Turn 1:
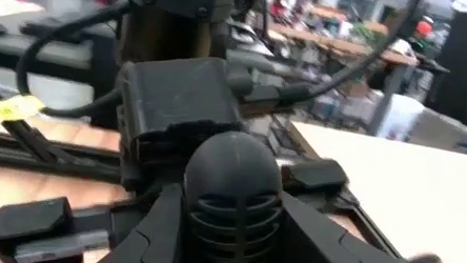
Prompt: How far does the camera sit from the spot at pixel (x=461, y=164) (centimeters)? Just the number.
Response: 112.4

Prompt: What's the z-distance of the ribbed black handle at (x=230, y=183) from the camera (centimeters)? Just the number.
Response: 8.2

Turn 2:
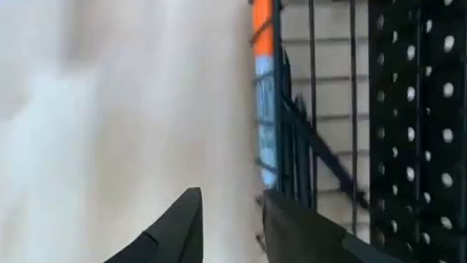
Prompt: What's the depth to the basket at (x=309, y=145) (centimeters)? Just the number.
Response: 26.2

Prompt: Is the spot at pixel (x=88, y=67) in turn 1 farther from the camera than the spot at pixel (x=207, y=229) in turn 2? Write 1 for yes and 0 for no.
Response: 1

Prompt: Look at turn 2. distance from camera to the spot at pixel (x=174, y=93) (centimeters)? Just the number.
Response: 24.3

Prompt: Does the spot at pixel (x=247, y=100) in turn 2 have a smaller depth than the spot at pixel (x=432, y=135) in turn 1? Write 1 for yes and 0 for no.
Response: 1

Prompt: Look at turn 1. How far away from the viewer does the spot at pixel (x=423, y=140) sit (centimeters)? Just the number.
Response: 360.4

